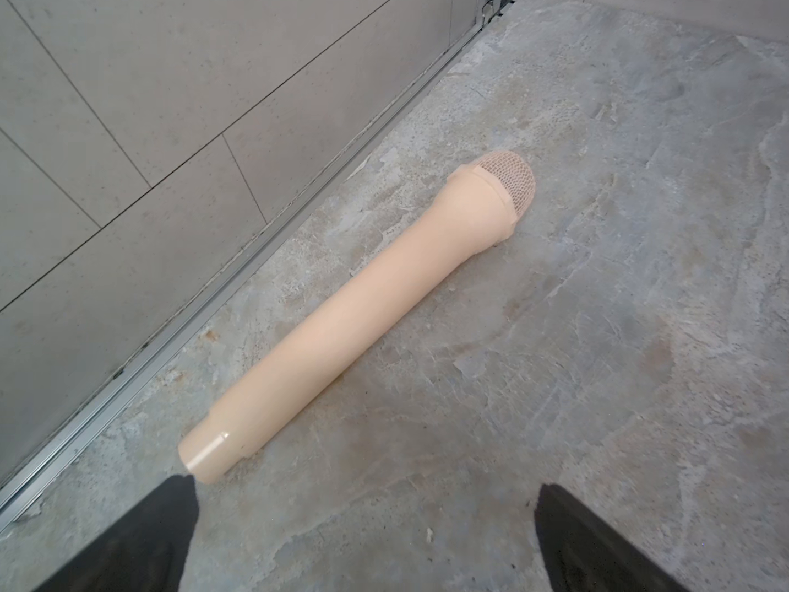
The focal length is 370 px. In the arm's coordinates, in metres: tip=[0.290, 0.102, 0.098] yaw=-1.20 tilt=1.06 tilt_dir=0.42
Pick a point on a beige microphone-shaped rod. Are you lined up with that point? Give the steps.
Beige microphone-shaped rod: pixel (359, 308)
Where the gripper would land if lowered straight down: (381, 518)
Error right in the image ≈ -0.007 m
Error up in the image ≈ 0.085 m
Image right, in the arm's axes = (cos(yaw), sin(yaw)) = (cos(-1.20), sin(-1.20)) = (0.362, -0.932)
Image up, in the arm's axes = (-sin(yaw), cos(yaw)) = (0.932, 0.362)
Move = error right × image right + error up × image up = -0.007 × (0.362, -0.932) + 0.085 × (0.932, 0.362) = (0.077, 0.037) m
Goal = tip + move = (0.290, 0.102) + (0.077, 0.037) = (0.367, 0.139) m
Distance to move = √(0.077² + 0.037²) = 0.085 m
Lined up (within 0.02 m)? 0.085 ≥ 0.02, so no
